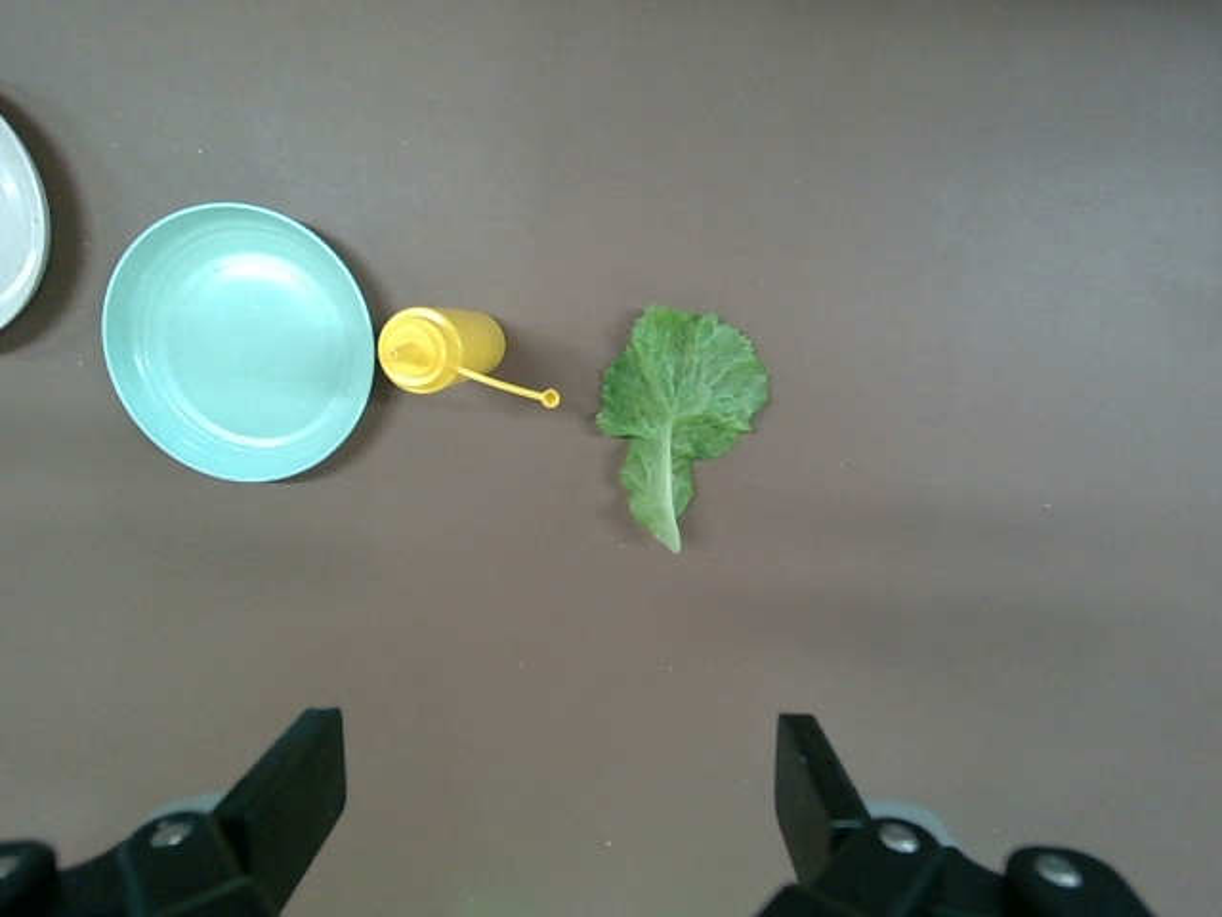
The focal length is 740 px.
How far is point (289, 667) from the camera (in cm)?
60.2
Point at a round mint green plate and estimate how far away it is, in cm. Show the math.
Pixel: (235, 319)
Endpoints: (237, 205), (237, 480)
Span in the image = 480 - 205 = 275 px
Physical span ≈ 19.7 cm
Depth = focal length × physical span / span in the image = 740 × 19.7 / 275 = 53.0 cm
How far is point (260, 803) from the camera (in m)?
0.12
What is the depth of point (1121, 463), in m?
0.55
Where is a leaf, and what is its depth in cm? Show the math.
Pixel: (684, 390)
Endpoints: (626, 487), (723, 323)
Span in the image = √((723 - 626)² + (487 - 323)²) = 191 px
Physical span ≈ 13.8 cm
Depth = focal length × physical span / span in the image = 740 × 13.8 / 191 = 53.5 cm
